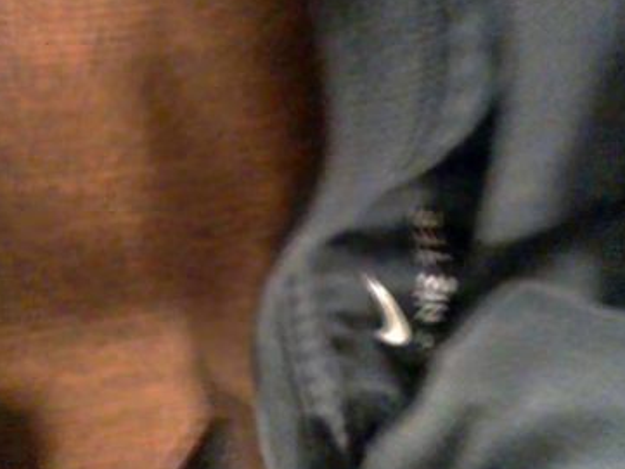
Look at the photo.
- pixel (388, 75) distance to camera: 9.2 centimeters.
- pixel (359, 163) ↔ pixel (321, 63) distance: 2.2 centimeters.
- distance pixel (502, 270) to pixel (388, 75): 4.5 centimeters.
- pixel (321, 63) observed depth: 10.5 centimeters.
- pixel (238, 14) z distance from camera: 10.0 centimeters.
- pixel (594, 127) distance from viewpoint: 10.2 centimeters.
